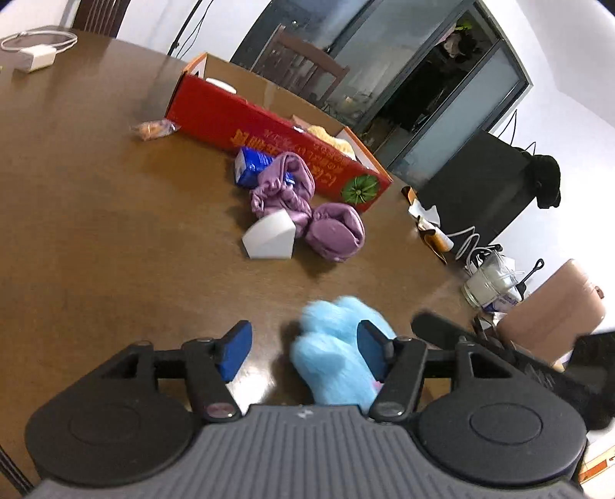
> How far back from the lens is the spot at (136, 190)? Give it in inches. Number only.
7.7
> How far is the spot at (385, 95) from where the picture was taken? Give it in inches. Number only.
77.9
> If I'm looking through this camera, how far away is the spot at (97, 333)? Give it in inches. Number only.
4.5
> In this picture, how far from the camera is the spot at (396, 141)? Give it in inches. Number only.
106.8
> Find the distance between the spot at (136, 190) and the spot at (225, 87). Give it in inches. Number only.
12.5
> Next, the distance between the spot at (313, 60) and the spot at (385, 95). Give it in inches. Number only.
45.2
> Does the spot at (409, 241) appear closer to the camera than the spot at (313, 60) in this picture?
Yes
